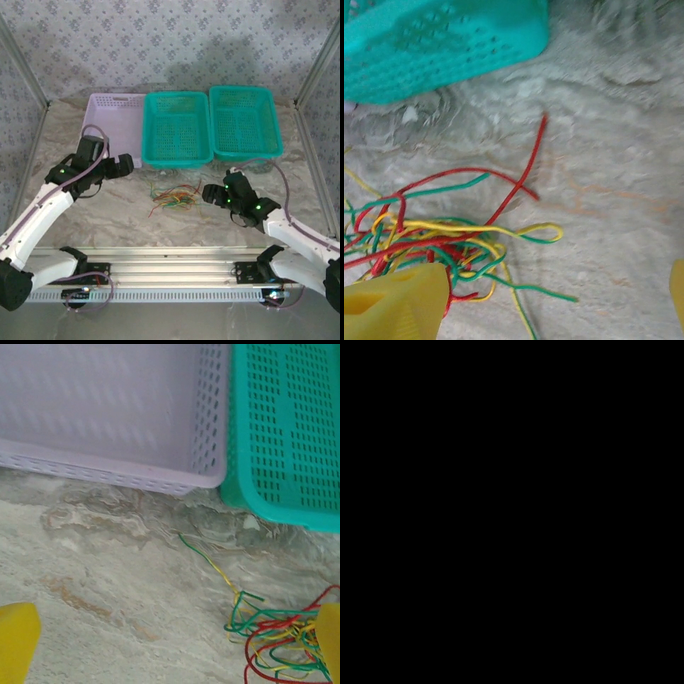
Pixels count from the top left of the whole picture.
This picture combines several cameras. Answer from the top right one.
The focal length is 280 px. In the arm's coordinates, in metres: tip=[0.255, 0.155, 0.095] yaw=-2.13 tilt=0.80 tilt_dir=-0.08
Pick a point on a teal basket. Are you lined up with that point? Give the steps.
Teal basket: pixel (434, 42)
Spot straight below the gripper: (617, 258)
Gap right in the image: about -0.082 m
Gap up in the image: about 0.127 m
Image right, in the arm's axes = (cos(yaw), sin(yaw)) = (cos(-2.13), sin(-2.13)) = (-0.531, -0.848)
Image up, in the arm's axes = (-sin(yaw), cos(yaw)) = (0.848, -0.531)
Move = gap right * image right + gap up * image up = -0.082 * (-0.531, -0.848) + 0.127 * (0.848, -0.531) = (0.151, 0.002) m
New position = tip + move = (0.255, 0.155) + (0.151, 0.002) = (0.406, 0.157) m
Length of the move = sqrt(0.151^2 + 0.002^2) = 0.151 m
Lined up (within 0.02 m)? 0.151 >= 0.02, so no
